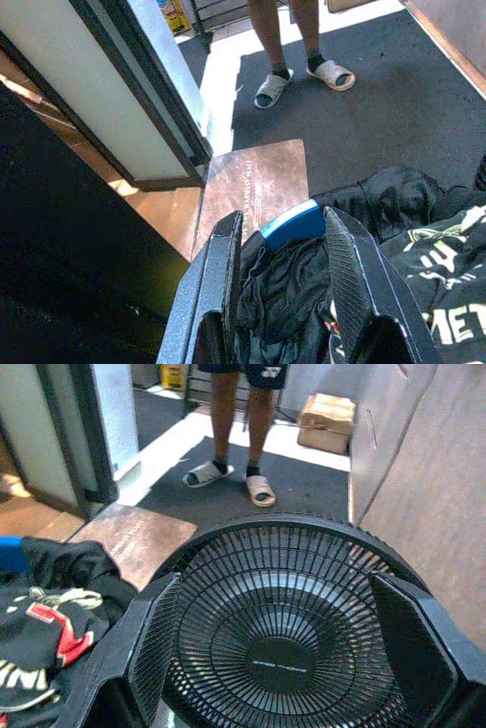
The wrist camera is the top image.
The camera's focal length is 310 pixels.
the surface at <130, 19> depth (from camera): 33.2 inches
nearer to lens (the surface at <72, 24> / the surface at <299, 310>): The surface at <299, 310>
the surface at <73, 134>/the blue basket at <294, 221> farther from lens: The surface at <73, 134>
Euclidean the surface at <60, 249>–the blue basket at <294, 221>: 9.0 inches
the surface at <464, 196> distance from viewpoint: 11.4 inches
additional distance the surface at <279, 89> beyond the surface at <60, 249>: 40.3 inches
the surface at <130, 19> → the surface at <464, 196> length: 35.0 inches
